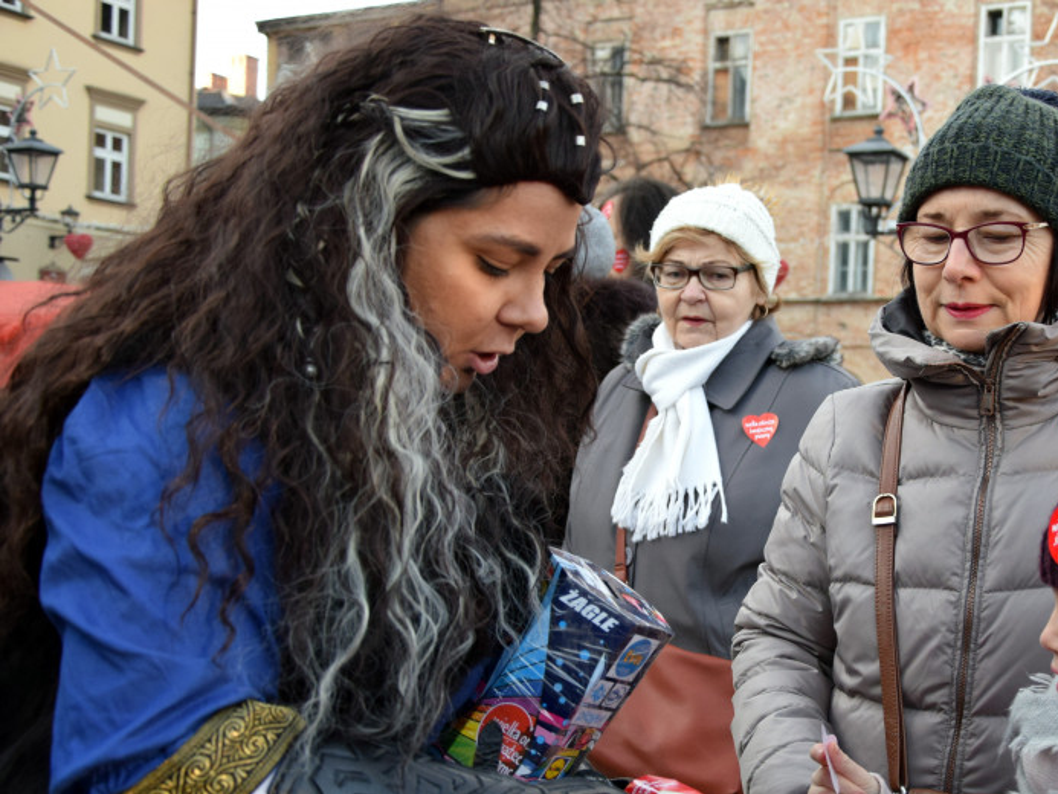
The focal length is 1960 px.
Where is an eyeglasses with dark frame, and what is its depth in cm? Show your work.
Position in the image: (974, 238)
Edge pixels: (896, 243), (1046, 225)
Size in pixels = √((1046 - 896)² + (243 - 225)²) = 151 px
Physical size ≈ 15.9 cm
Distance from the camera = focal length × physical size / size in pixels = 1960 × 15.9 / 151 = 206.4 cm
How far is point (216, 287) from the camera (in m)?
1.564
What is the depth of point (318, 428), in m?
1.567
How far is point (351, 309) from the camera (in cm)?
159.3
